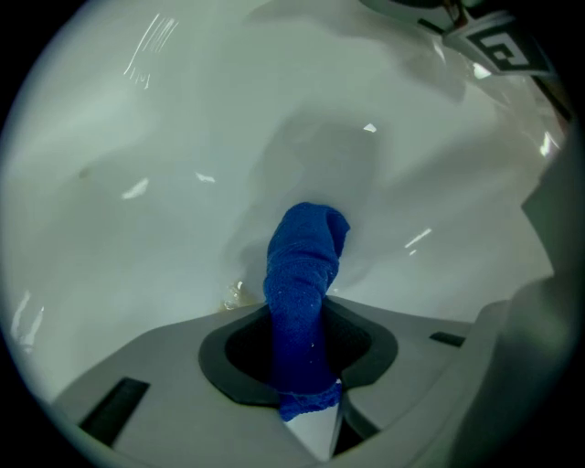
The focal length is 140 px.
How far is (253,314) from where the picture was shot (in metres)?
0.070

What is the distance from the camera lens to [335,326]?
0.071 metres

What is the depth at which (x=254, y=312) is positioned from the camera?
73 mm
